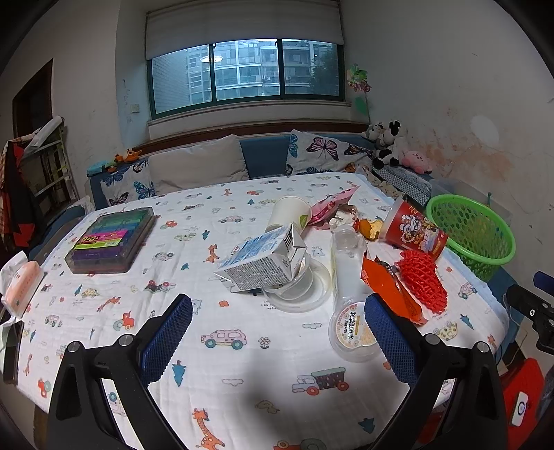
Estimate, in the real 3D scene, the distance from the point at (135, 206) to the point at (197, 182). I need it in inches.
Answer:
I get 24.2 in.
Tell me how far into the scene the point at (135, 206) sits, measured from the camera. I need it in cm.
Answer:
I'd estimate 58.9 cm.
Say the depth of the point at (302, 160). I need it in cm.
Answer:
It's roughly 126.4 cm from the lens.
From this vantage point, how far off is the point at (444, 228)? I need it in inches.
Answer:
It's about 18.9 in away.
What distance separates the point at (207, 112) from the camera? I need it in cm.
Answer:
Maybe 168.8 cm.
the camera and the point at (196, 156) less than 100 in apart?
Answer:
yes
